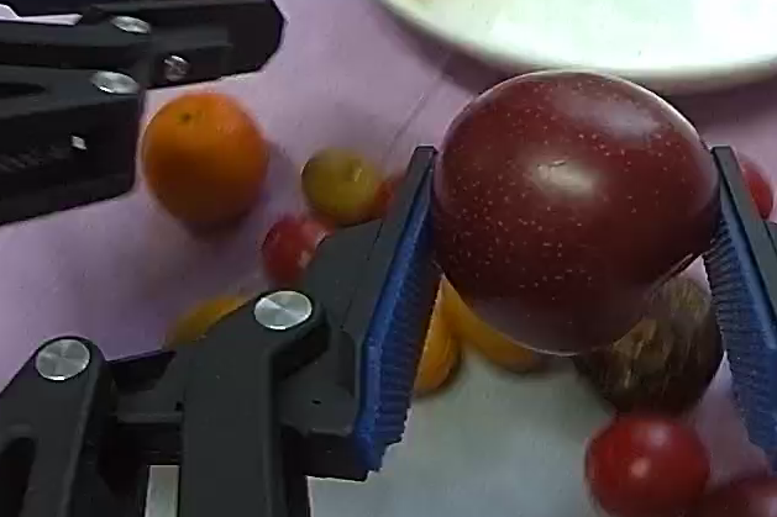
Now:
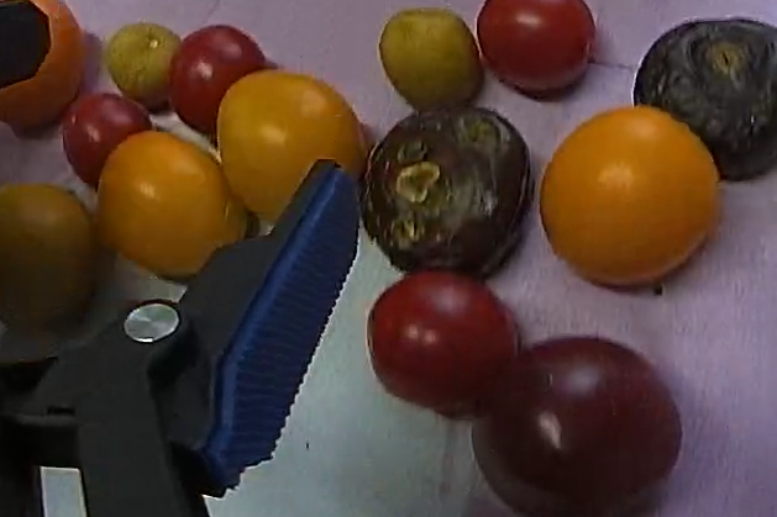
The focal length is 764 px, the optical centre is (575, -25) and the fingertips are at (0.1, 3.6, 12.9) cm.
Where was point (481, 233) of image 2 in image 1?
[685, 384]
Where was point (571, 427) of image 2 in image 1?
out of view
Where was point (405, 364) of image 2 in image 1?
[623, 492]
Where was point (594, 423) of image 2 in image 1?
out of view
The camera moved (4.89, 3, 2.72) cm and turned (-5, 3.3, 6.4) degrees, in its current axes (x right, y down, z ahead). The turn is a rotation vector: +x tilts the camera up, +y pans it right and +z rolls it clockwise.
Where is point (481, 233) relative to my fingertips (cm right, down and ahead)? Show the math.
Match in image 1: (685, 384)
Lens distortion: too large to triangulate
Depth ≈ 15.5 cm
Right of the camera ≈ -2.0 cm
Down from the camera ≈ 5.5 cm
Offset = (right, down, depth) - fingertips = (-2.0, 5.5, 15.5) - (0.1, 3.6, 12.9) = (-2.1, 1.9, 2.6) cm
If I closed now, would that point be between the fingertips? no
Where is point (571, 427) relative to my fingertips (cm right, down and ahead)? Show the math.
Match in image 1: out of view, so can't triangulate
Depth ≈ 11.2 cm
Right of the camera ≈ -0.1 cm
Down from the camera ≈ 7.6 cm
Offset = (right, down, depth) - fingertips = (-0.1, 7.6, 11.2) - (0.1, 3.6, 12.9) = (-0.2, 4.0, -1.7) cm
If I closed now, would that point be between the fingertips? no
